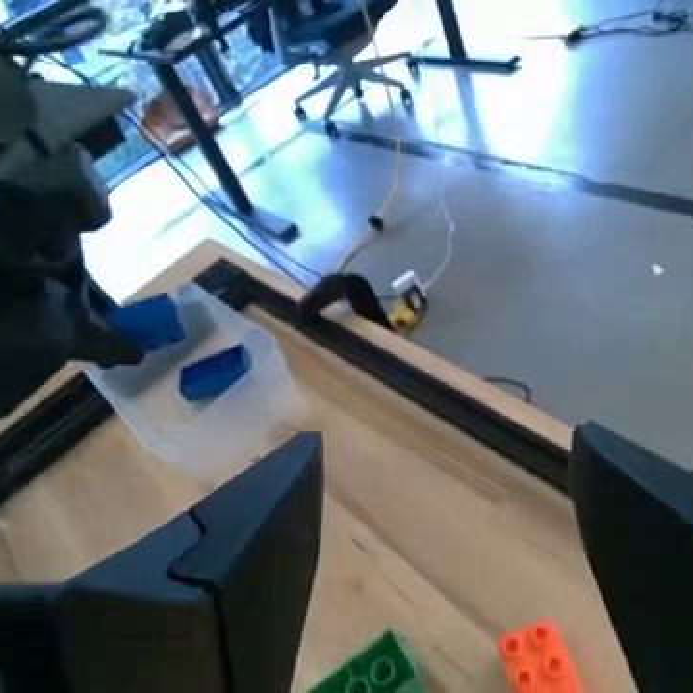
Question: Numbering them 1 and 2 from the right in this photo, which gets number 1, the orange block at pixel (539, 665) or the green block at pixel (380, 661)?
Answer: The orange block.

Question: If the picture were reflected across its vertical centre line, is the orange block at pixel (539, 665) then to the right or left of the green block at pixel (380, 661)?
Answer: Left.

